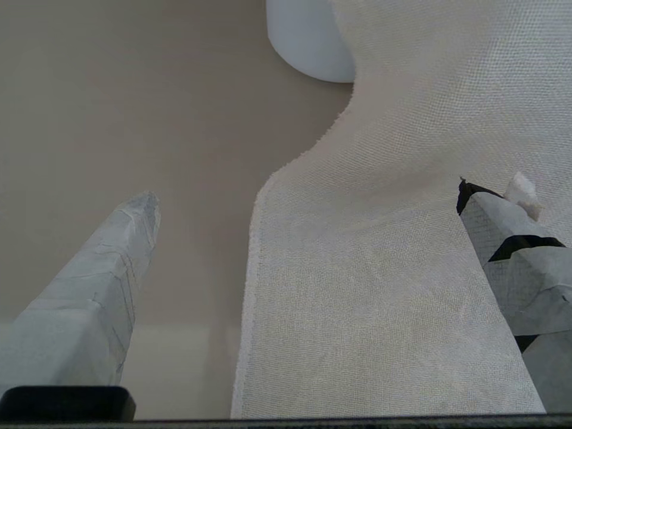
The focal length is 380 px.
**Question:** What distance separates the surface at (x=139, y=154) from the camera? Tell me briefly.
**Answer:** Somewhere near 17.2 in.

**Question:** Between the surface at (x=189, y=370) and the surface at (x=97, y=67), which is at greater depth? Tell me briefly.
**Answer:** the surface at (x=97, y=67)

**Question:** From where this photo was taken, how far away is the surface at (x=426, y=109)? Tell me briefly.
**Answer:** 10.9 in or so.

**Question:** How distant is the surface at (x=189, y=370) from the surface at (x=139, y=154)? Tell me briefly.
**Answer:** Estimated: 9.6 in.

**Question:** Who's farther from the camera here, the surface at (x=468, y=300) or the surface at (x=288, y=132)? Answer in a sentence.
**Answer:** The surface at (x=288, y=132) is farther.

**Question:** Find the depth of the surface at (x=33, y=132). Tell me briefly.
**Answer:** Looks like 17.3 in.

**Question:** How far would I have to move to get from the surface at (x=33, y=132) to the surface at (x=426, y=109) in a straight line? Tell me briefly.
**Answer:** Roughly 16.9 in.

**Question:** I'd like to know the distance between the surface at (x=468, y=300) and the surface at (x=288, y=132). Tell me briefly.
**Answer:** Looks like 10.4 in.

